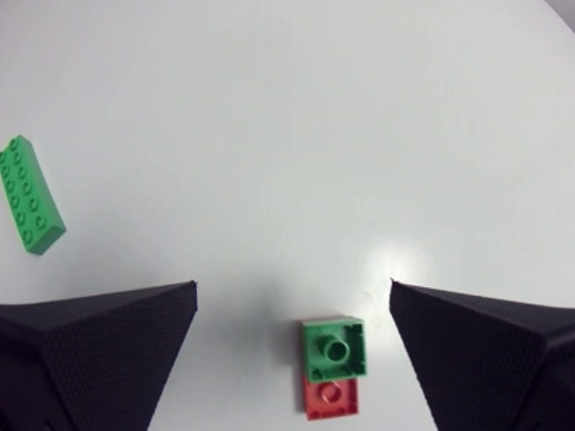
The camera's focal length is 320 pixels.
Camera-to-red brick at [334, 399] range? Round it.
roughly 16cm

What's the camera depth reading for the point at [472, 395]? Round it.
roughly 6cm

distance from camera to the point at [356, 416]? Round it.
roughly 17cm

How far from the camera would you say the point at [401, 363] is? Round it.
roughly 18cm

Where along the depth axis is the point at [169, 201], counting from the camera? Round it.
roughly 20cm

Camera-to-point at [472, 232] range? Round it.
roughly 21cm

